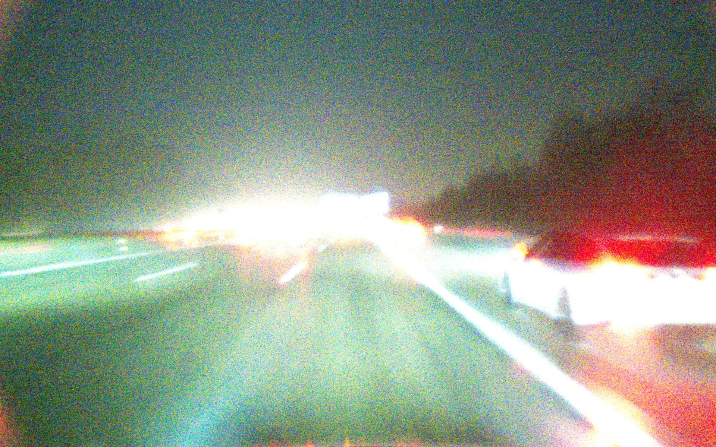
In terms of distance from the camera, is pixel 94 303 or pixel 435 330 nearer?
pixel 435 330

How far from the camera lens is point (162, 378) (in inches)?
228

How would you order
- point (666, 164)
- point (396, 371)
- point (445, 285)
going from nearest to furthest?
point (396, 371)
point (445, 285)
point (666, 164)

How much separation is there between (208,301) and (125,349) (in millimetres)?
4497

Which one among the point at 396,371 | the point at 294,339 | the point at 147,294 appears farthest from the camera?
the point at 147,294

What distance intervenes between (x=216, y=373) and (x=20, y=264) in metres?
15.9

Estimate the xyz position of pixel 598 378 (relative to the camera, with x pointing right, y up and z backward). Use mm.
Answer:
(2296, -1485, -5897)

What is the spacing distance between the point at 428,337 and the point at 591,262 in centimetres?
226

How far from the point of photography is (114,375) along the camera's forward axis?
583 centimetres

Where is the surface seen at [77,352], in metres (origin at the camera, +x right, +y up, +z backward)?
(-3.29, -1.45, -6.91)

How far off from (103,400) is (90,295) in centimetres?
756

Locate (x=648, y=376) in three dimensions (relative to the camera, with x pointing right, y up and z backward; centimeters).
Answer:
(287, -151, -608)

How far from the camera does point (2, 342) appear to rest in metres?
7.51

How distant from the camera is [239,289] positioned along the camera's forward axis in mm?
13487

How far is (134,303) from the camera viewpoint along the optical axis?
35.7 ft

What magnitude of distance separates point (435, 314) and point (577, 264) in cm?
273

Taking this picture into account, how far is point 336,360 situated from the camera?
669 centimetres

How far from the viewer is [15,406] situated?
495 cm

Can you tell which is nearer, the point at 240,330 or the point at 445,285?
the point at 240,330

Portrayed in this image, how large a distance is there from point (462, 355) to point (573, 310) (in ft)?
6.07

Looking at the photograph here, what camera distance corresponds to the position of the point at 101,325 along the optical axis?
8.74m

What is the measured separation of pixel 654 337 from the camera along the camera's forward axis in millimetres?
6033

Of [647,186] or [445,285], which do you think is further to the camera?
[647,186]
